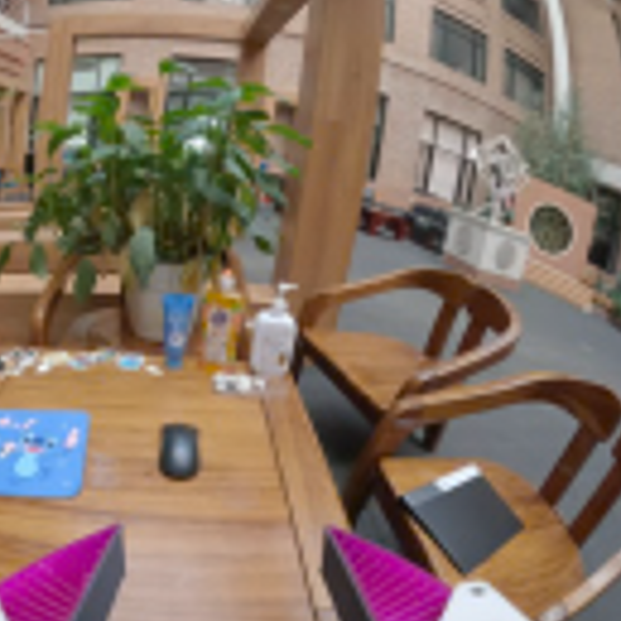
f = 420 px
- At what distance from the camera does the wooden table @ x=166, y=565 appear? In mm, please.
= 408
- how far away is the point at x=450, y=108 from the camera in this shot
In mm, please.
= 7854
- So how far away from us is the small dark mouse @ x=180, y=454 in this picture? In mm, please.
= 566
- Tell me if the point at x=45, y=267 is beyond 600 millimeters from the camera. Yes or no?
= yes
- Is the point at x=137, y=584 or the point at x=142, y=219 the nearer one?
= point at x=137, y=584
